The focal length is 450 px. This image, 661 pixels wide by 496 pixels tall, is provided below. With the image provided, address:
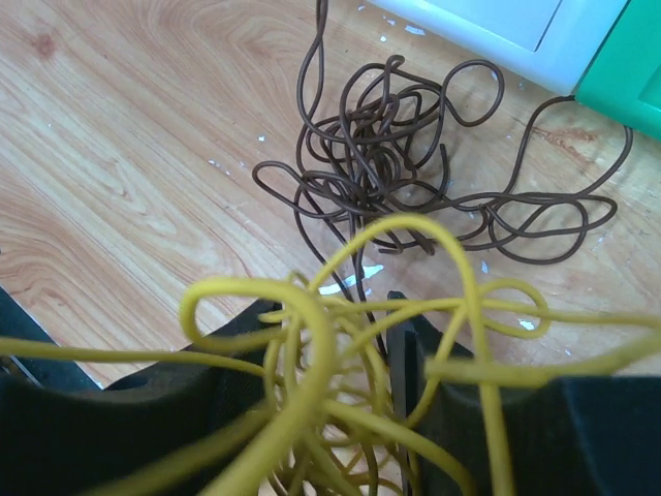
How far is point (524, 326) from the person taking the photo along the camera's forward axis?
158mm

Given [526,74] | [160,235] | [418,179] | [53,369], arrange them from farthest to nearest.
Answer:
[53,369], [160,235], [418,179], [526,74]

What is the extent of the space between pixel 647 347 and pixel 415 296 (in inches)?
3.18

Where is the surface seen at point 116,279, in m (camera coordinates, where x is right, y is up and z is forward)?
(-0.101, -0.015, 0.215)

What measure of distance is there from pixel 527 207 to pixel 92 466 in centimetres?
15.5

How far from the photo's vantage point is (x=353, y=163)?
0.179 m

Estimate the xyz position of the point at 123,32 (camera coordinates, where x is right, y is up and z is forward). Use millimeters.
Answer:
(-104, 108, 227)

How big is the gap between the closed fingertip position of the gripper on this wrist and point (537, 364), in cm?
7.6

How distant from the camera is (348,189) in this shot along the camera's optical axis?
0.584 feet

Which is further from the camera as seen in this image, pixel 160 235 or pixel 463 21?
pixel 160 235

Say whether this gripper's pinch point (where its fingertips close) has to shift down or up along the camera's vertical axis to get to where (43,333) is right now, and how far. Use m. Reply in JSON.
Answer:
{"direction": "down", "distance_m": 0.024}

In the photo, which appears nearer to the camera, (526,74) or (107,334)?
(526,74)

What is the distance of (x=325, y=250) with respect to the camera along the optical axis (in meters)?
0.184

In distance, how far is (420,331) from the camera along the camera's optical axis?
0.346 ft

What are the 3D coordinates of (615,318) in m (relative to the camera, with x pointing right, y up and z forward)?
(0.099, -0.025, 0.149)

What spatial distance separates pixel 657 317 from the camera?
0.145 m

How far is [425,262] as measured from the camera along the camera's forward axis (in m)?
0.171

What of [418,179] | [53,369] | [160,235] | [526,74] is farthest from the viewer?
[53,369]

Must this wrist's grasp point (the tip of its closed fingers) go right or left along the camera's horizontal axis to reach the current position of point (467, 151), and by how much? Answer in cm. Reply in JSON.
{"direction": "right", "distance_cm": 5.1}

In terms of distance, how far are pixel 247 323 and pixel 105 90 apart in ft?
0.578

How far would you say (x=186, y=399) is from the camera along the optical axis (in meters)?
0.064

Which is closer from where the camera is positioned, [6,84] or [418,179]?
[418,179]

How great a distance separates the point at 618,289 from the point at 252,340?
128 millimetres

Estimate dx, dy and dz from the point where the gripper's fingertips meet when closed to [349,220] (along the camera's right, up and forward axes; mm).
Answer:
(6, 30, 31)

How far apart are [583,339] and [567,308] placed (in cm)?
1.2

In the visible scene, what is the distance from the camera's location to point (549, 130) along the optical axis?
6.31 inches
